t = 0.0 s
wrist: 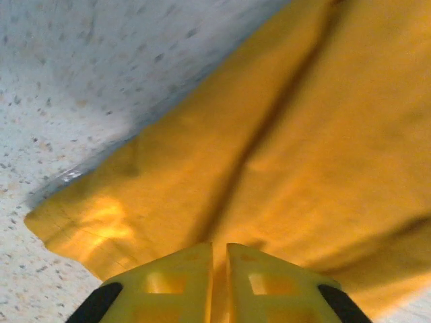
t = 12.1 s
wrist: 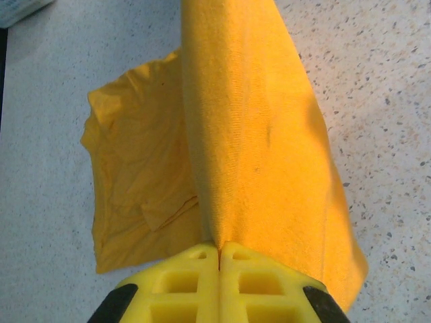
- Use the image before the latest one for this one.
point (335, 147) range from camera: 14.8 cm
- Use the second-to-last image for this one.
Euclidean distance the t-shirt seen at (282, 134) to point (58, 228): 12.7 cm
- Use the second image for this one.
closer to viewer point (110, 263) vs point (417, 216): Point (417, 216)
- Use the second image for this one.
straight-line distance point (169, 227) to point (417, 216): 22.5 cm
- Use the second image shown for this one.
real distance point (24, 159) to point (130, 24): 32.5 cm
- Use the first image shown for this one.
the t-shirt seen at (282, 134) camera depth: 14.2 cm
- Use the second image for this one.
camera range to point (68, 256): 39.2 cm
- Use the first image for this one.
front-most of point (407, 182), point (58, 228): Point (58, 228)
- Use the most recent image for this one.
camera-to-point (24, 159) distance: 48.1 cm
